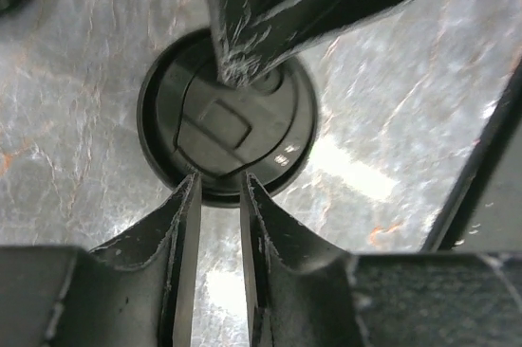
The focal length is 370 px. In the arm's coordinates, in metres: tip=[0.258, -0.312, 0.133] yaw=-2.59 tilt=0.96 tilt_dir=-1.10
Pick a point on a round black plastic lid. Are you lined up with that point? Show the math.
Round black plastic lid: pixel (206, 127)
Going straight down, the gripper lands at: (216, 181)
Offset right in the picture ≈ -0.004 m
Offset up in the picture ≈ 0.024 m
Picture right, in the arm's axes = (cos(yaw), sin(yaw)) = (cos(-2.59), sin(-2.59)) = (-0.852, -0.524)
Picture up, in the arm's axes = (-sin(yaw), cos(yaw)) = (0.524, -0.852)
Move = offset right * picture right + offset up * picture up = -0.004 * (-0.852, -0.524) + 0.024 * (0.524, -0.852) = (0.016, -0.018) m
Target = tip + move = (0.258, -0.312) + (0.016, -0.018) = (0.274, -0.330) m
Length of the move = sqrt(0.016^2 + (-0.018)^2) = 0.024 m
Lined up (within 0.02 m)? 0.024 >= 0.02, so no
